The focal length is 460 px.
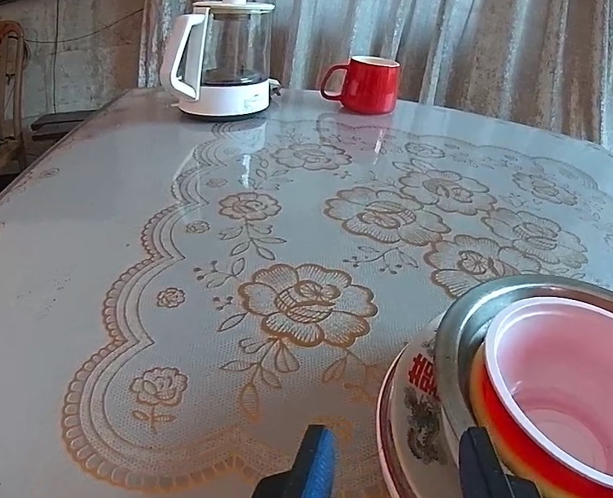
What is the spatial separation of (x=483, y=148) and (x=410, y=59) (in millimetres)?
1291

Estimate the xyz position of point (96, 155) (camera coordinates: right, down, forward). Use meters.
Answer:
(-0.257, -0.118, 0.508)

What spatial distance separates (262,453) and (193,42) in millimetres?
528

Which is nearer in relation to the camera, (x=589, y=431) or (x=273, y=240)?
(x=589, y=431)

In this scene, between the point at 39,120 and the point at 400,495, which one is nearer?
the point at 400,495

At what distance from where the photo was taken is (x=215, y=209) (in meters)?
0.406

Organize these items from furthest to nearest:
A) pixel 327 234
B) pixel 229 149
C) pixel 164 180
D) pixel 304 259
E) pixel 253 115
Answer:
pixel 253 115 → pixel 229 149 → pixel 164 180 → pixel 327 234 → pixel 304 259

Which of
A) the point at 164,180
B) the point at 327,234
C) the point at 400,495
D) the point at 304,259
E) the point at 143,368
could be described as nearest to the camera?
the point at 400,495

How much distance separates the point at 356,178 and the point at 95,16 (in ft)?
6.084

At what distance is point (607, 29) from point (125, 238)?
73.40 inches

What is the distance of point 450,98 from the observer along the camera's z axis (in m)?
1.820

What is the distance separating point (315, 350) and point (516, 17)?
5.823 feet

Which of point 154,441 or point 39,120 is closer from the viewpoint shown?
point 154,441

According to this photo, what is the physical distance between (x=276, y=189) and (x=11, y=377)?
29.6cm

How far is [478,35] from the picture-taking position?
1.654m

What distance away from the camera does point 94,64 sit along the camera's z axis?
179.8 centimetres

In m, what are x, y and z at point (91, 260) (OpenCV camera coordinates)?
(-0.169, 0.004, 0.331)

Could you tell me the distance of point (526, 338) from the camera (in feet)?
0.642

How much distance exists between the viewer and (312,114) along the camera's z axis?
0.681m

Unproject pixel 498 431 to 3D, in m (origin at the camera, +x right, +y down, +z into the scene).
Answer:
(0.066, 0.064, 0.141)

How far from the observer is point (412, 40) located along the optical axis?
1.715 meters

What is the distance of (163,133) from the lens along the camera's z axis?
577 mm

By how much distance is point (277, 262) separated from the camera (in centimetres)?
34.3
